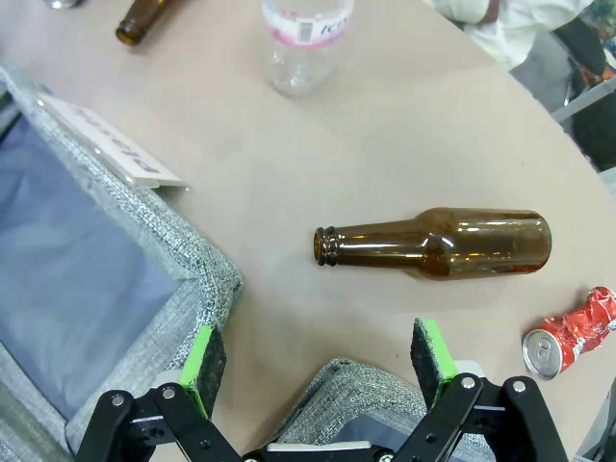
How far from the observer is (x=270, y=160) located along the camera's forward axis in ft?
0.867

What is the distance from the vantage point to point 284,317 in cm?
25.2

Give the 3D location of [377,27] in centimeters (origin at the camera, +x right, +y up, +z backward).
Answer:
(6.8, 20.7, -29.7)

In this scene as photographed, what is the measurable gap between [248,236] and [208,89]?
0.418 ft

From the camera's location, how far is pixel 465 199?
28.7 cm

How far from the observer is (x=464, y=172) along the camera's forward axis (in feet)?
0.953

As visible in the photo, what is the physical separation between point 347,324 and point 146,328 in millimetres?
147

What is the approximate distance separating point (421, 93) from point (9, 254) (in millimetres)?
389

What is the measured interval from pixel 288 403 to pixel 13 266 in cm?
24.8

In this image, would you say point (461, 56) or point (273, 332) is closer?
point (273, 332)

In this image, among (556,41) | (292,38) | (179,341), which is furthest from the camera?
(556,41)

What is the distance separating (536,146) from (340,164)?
0.747 feet

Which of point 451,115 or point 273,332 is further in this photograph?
point 451,115

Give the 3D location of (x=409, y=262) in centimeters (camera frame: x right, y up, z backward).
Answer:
(6.9, -1.7, -23.2)

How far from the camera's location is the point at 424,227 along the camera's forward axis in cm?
23.1

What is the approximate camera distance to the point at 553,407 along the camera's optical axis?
281 millimetres

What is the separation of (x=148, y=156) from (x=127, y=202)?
11.3 centimetres

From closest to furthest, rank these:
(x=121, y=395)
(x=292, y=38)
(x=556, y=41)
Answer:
(x=121, y=395) → (x=292, y=38) → (x=556, y=41)

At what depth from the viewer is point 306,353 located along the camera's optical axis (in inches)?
9.87

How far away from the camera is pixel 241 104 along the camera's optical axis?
0.266 meters

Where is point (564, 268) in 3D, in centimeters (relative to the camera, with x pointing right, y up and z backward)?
(27.1, -3.2, -30.0)

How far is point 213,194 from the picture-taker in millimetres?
255

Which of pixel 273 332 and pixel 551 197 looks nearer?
pixel 273 332
